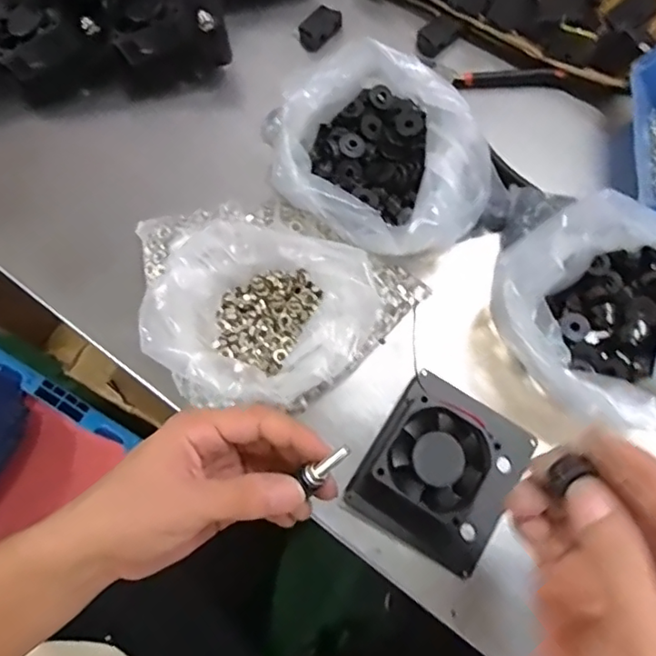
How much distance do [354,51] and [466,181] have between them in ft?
0.357

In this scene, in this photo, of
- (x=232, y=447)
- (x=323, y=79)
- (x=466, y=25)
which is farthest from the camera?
(x=466, y=25)

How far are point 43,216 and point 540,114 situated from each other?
1.354 feet

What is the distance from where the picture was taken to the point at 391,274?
0.389 meters

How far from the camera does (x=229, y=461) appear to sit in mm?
318

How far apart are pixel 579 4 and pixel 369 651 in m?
0.618

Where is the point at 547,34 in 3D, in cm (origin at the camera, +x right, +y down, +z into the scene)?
(17.0, -22.7, 44.2)

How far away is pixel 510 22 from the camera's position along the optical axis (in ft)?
1.486

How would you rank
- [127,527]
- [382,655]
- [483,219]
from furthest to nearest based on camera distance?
[382,655], [483,219], [127,527]

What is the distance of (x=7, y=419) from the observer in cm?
110.4

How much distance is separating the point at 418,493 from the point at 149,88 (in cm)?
38.5

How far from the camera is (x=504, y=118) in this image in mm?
469

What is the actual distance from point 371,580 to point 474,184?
0.452 metres

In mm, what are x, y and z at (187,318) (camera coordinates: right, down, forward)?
(-86, -6, 349)

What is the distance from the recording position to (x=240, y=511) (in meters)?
0.277

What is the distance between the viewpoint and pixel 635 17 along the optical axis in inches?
16.54

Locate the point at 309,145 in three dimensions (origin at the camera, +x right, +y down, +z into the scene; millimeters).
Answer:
(-13, -128, 400)

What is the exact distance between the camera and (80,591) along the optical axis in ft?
1.021

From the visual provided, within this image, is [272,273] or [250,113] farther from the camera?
[250,113]

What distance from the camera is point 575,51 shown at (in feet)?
1.451

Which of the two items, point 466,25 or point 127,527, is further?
point 466,25

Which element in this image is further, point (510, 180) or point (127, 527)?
point (510, 180)

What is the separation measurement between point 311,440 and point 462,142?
0.719ft
